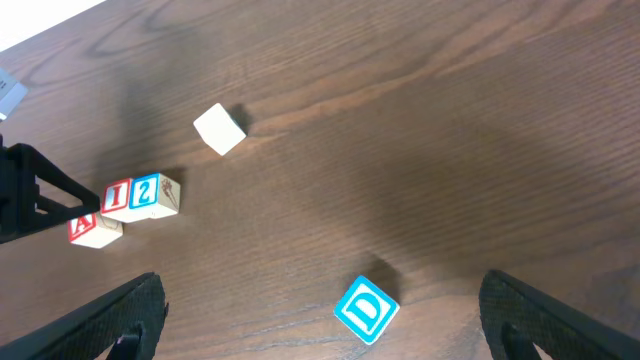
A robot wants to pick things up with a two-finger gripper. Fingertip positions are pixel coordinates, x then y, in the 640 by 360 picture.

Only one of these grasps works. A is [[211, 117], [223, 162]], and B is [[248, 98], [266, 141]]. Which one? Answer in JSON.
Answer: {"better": "A", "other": "misses"}

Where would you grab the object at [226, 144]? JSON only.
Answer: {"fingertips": [[203, 151], [247, 117]]}

